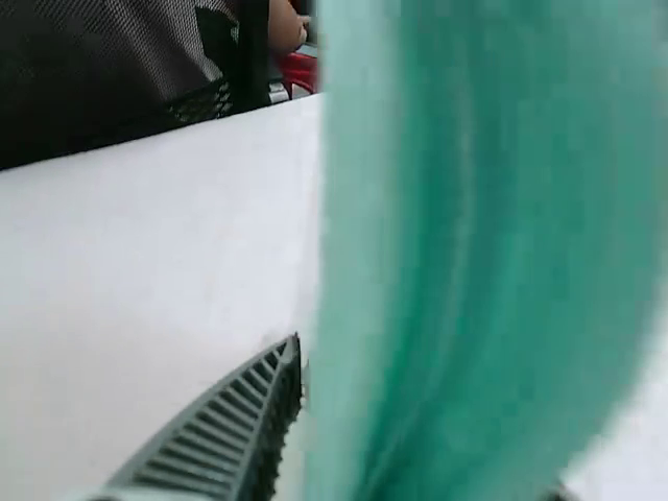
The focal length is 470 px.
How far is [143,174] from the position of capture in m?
0.348

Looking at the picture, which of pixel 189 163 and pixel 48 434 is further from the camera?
pixel 189 163

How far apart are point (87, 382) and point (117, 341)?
0.98 inches

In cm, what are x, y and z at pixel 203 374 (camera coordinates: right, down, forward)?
(-6.8, 6.2, 24.3)

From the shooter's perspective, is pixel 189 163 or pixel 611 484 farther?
pixel 189 163

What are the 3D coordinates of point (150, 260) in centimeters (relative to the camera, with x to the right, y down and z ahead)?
(-11.4, 0.5, 29.4)

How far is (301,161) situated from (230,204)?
62 mm

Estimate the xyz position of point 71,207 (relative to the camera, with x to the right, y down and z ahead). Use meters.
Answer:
(-0.184, -0.032, 0.330)

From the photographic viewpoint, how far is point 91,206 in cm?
33.0

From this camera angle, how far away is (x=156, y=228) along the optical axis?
31.1cm

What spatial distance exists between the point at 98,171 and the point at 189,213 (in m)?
0.092

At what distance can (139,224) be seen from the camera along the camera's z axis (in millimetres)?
314

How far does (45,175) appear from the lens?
35.4cm

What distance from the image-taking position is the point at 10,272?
29.4 cm

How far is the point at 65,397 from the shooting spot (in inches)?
9.37

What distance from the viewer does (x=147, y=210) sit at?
32.3 centimetres

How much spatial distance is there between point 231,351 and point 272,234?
0.273 feet

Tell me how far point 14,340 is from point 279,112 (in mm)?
245

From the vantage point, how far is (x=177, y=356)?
0.250m

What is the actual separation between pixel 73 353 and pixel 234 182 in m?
0.149

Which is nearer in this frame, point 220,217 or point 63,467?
point 63,467
